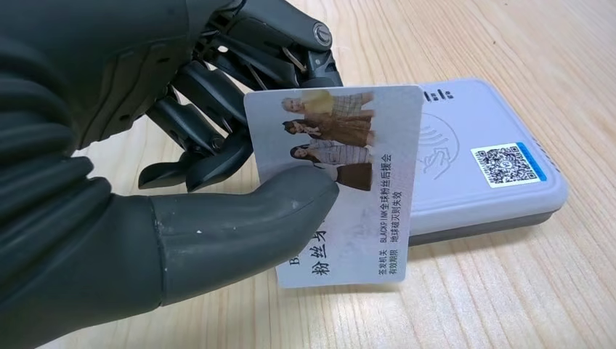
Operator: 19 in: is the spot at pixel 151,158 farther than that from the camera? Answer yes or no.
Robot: no
